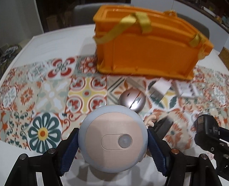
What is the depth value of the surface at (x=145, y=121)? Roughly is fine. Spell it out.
Twenty-one centimetres.

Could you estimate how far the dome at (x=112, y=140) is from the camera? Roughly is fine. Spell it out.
Nine centimetres.

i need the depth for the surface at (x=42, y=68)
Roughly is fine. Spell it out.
Thirty centimetres.

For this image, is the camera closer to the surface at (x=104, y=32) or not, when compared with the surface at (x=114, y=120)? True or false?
False.

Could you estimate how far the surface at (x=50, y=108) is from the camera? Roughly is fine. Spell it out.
Twenty-two centimetres.

